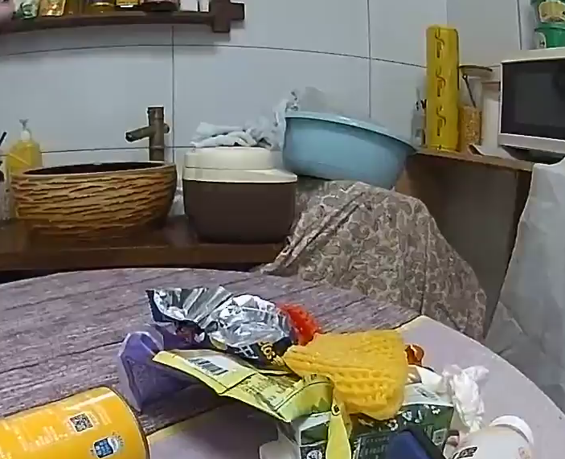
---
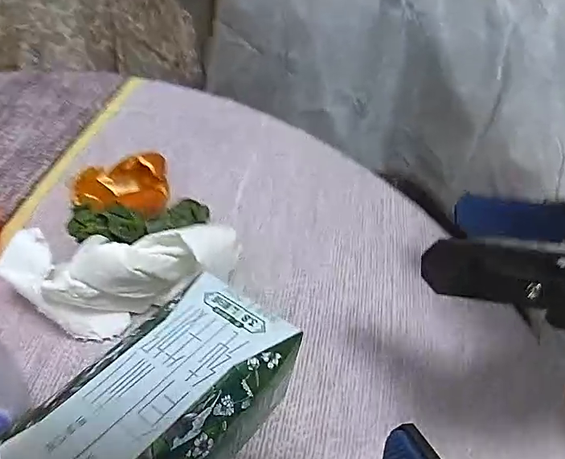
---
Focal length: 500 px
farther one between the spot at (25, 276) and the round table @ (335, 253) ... round table @ (335, 253)
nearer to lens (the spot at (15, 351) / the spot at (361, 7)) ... spot at (15, 351)
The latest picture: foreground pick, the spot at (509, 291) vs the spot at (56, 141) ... spot at (509, 291)
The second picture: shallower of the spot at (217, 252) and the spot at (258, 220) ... spot at (217, 252)
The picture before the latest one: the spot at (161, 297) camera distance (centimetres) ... 38.8
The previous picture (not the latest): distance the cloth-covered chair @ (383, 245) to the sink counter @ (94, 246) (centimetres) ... 61.1
